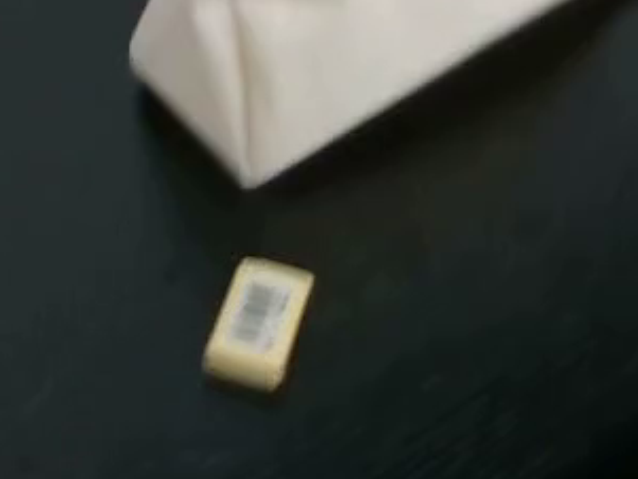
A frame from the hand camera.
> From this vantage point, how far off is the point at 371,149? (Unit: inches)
around 16.4 in
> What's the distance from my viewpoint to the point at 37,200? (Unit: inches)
around 16.2 in
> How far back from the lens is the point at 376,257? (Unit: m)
around 0.394 m
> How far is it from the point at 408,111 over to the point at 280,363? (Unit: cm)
around 10.6 cm
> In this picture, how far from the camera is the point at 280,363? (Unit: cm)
around 36.9 cm
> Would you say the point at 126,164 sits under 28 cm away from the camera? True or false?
false
